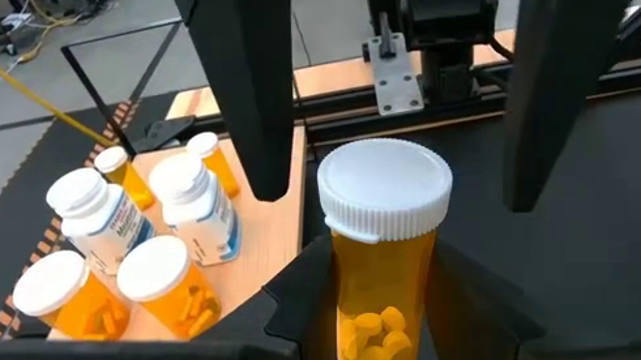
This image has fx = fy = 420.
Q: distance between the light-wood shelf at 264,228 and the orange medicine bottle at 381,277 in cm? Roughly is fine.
That's roughly 28 cm.
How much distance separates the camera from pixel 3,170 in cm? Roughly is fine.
About 229 cm from the camera.
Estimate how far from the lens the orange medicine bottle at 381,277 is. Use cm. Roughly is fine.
8 cm from the camera.
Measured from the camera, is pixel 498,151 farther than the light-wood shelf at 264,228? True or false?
true
